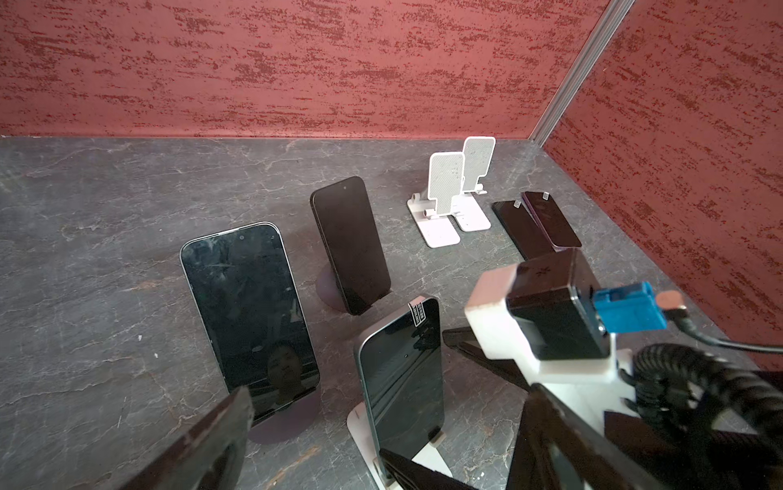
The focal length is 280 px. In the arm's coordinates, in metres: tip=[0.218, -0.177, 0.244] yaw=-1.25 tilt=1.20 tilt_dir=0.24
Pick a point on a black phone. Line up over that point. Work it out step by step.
Black phone: at (398, 348)
Going straight down, the gripper lands at: (338, 469)
Gap right in the picture: about 0.025 m
Gap up in the picture: about 0.052 m
Picture right, in the arm's axes = (cos(yaw), sin(yaw)) = (cos(-1.25), sin(-1.25)) = (0.315, -0.949)
Picture up, in the arm's axes = (-sin(yaw), cos(yaw)) = (0.949, 0.315)
Move = gap right * picture right + gap up * picture up = 0.025 * (0.315, -0.949) + 0.052 * (0.949, 0.315) = (0.057, -0.007) m
New position = tip + move = (0.218, -0.177) + (0.057, -0.007) = (0.275, -0.184) m
Distance to move = sqrt(0.057^2 + (-0.007)^2) = 0.057 m
Lined up to begin with (within 0.02 m)? 0.057 >= 0.02, so no
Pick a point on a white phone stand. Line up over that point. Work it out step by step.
White phone stand: at (436, 211)
Going straight down, the gripper lands at: (338, 469)
Gap right in the picture: about 0.124 m
Gap up in the picture: about 0.318 m
Picture right, in the arm's axes = (cos(yaw), sin(yaw)) = (cos(-1.25), sin(-1.25)) = (0.315, -0.949)
Picture up, in the arm's axes = (-sin(yaw), cos(yaw)) = (0.949, 0.315)
Move = gap right * picture right + gap up * picture up = 0.124 * (0.315, -0.949) + 0.318 * (0.949, 0.315) = (0.341, -0.018) m
New position = tip + move = (0.218, -0.177) + (0.341, -0.018) = (0.559, -0.195) m
Distance to move = sqrt(0.341^2 + (-0.018)^2) = 0.341 m
Lined up to begin with (within 0.02 m)? 0.341 >= 0.02, so no
